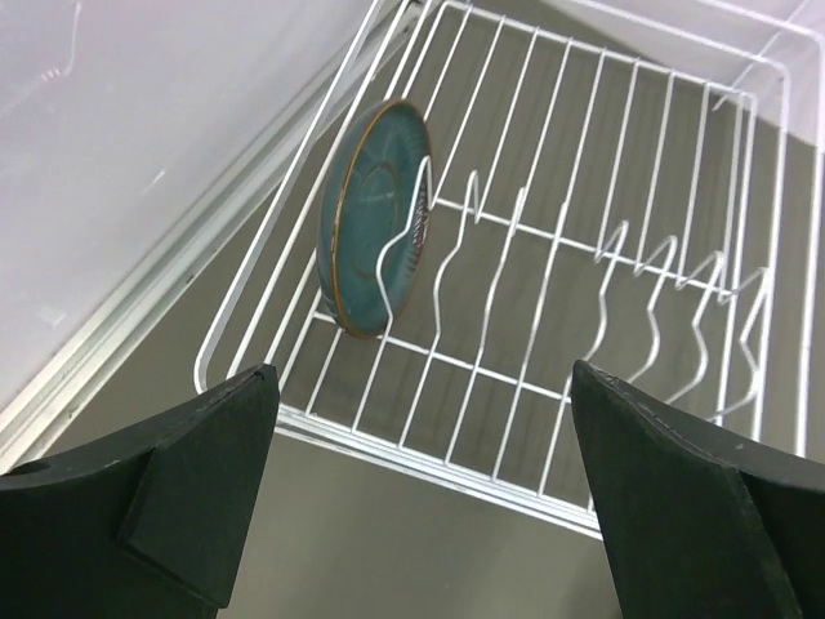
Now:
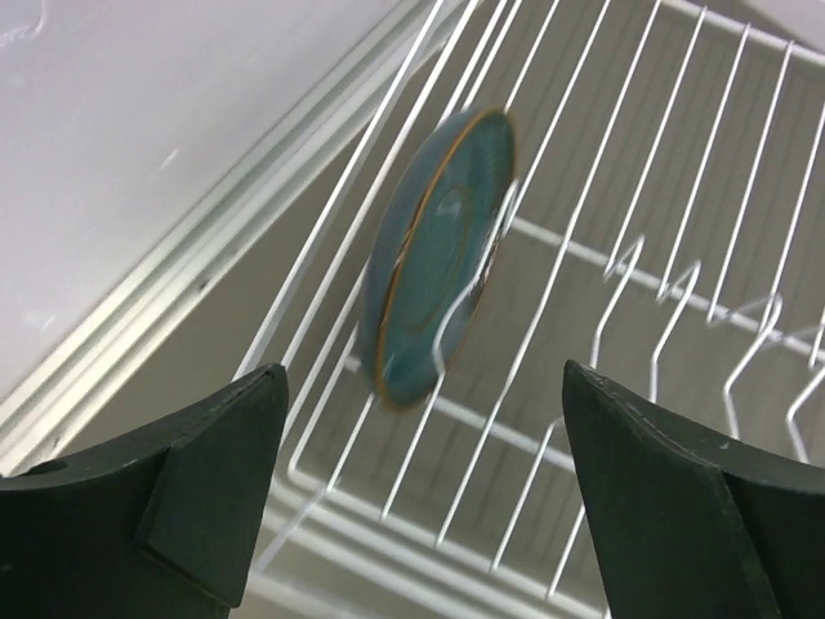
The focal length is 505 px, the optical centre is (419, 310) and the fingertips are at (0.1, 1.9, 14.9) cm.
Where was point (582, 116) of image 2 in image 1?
[487, 125]
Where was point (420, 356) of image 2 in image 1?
[374, 297]
